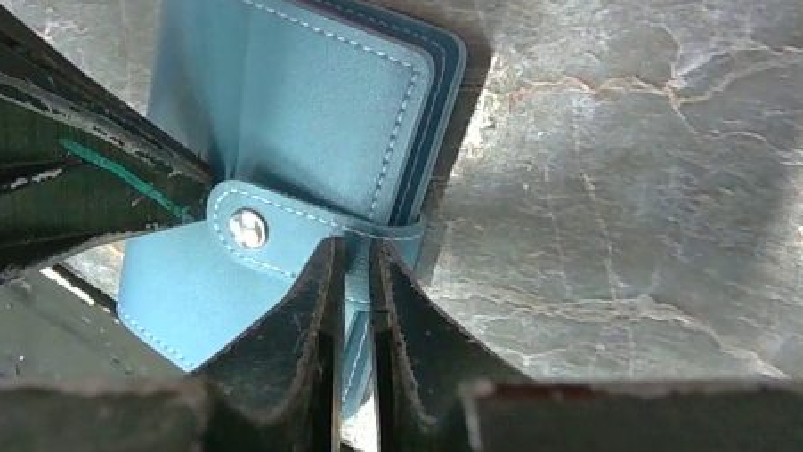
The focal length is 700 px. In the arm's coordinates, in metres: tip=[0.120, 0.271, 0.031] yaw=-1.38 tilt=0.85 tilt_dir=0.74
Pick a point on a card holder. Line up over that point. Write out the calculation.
Card holder: pixel (314, 95)
Where the gripper would land: (399, 231)
Gap right in the image ≈ -0.010 m
Gap up in the image ≈ 0.033 m
Image right, in the arm's axes = (cos(yaw), sin(yaw)) = (cos(-1.38), sin(-1.38)) = (0.190, -0.982)
Image up, in the arm's axes = (-sin(yaw), cos(yaw)) = (0.982, 0.190)
Move = gap right * image right + gap up * image up = -0.010 * (0.190, -0.982) + 0.033 * (0.982, 0.190) = (0.031, 0.016) m
New position = tip + move = (0.120, 0.271) + (0.031, 0.016) = (0.151, 0.287) m
Length of the move = sqrt(0.031^2 + 0.016^2) = 0.035 m
Lined up before moving (within 0.02 m)? 0.035 >= 0.02, so no
